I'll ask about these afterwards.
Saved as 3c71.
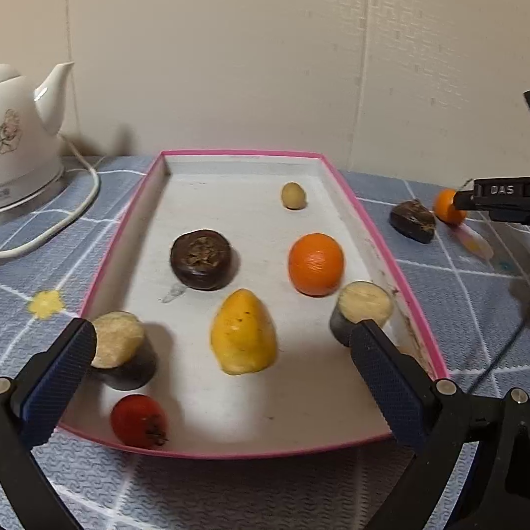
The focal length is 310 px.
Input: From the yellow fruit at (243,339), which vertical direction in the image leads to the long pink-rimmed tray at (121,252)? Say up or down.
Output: up
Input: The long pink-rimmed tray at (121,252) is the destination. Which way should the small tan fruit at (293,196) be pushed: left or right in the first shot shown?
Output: left
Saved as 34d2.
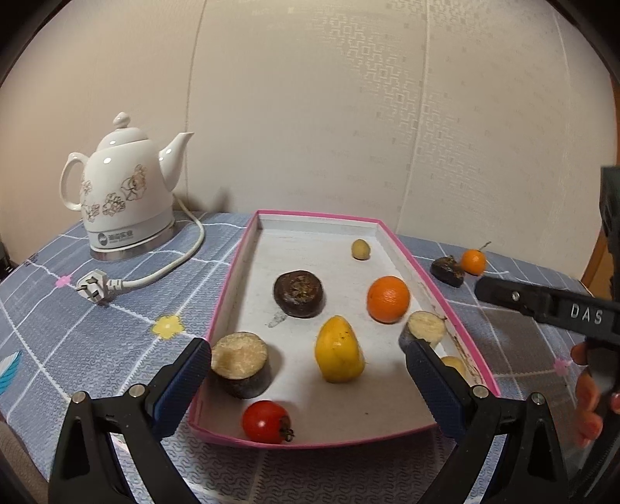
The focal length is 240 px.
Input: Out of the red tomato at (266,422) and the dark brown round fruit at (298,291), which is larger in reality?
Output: the dark brown round fruit
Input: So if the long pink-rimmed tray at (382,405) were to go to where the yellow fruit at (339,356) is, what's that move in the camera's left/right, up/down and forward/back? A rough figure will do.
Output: 3cm to the left, 3cm up and 1cm forward
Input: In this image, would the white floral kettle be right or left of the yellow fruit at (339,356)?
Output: left
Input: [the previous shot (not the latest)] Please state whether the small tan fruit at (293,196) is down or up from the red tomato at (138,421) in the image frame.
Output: up
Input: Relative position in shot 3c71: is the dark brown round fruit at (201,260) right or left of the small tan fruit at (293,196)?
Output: left
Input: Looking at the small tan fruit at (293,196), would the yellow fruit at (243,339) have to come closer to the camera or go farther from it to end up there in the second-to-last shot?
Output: farther
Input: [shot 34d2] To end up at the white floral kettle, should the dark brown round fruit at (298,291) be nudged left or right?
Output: left
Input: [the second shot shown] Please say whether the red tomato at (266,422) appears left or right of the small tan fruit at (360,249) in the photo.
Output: left
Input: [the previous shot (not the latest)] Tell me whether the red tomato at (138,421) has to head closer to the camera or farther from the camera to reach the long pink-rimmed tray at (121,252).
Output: farther
